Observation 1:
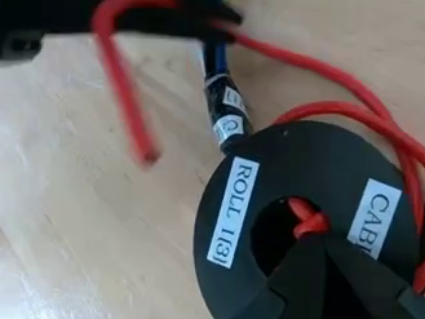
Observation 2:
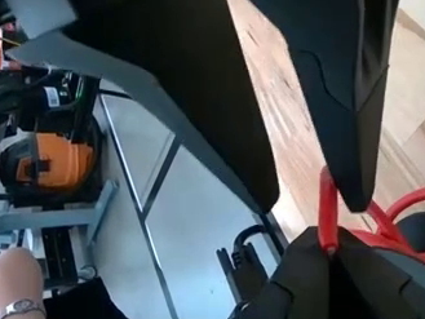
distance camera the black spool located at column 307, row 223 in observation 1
10.4 cm.
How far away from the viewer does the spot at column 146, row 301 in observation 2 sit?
247.8 cm.
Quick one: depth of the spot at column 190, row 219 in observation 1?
15.4 cm.
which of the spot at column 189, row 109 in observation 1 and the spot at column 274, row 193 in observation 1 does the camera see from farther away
The spot at column 189, row 109 in observation 1.
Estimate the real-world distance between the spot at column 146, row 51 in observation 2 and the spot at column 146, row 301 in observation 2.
253.9 cm.
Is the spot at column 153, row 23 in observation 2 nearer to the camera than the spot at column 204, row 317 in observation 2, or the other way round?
The spot at column 153, row 23 in observation 2.
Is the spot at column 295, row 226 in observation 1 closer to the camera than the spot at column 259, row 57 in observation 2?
Yes.
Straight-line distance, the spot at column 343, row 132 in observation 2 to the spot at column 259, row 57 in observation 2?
19.7 cm.
